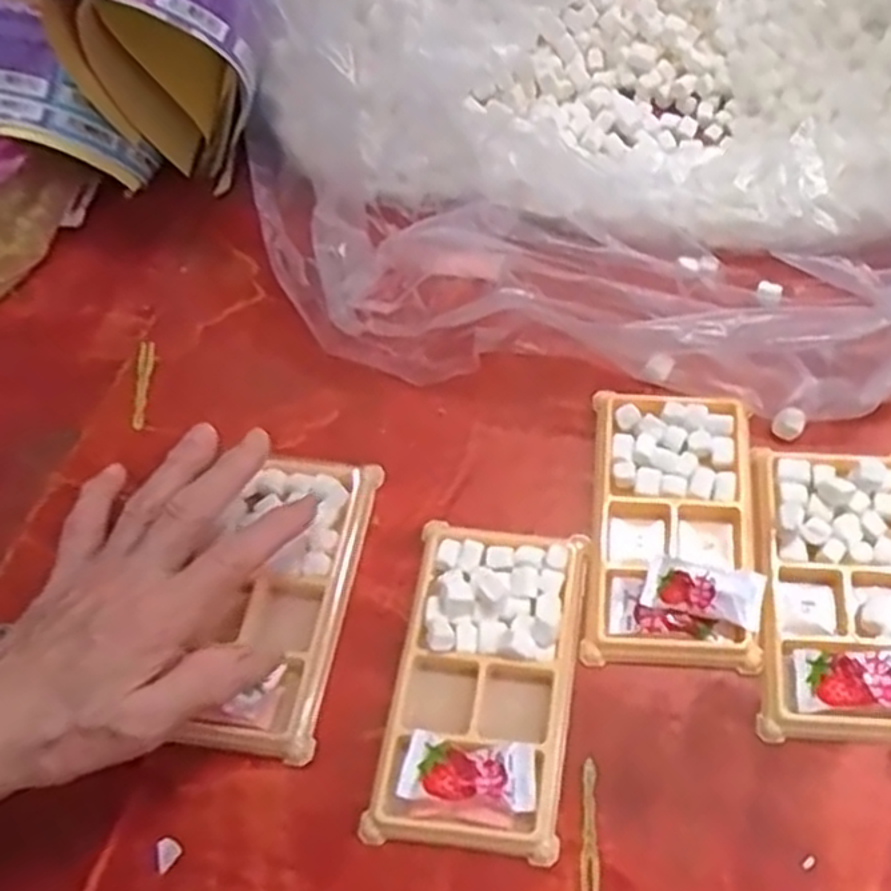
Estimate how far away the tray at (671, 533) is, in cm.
43.4
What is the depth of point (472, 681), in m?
0.39
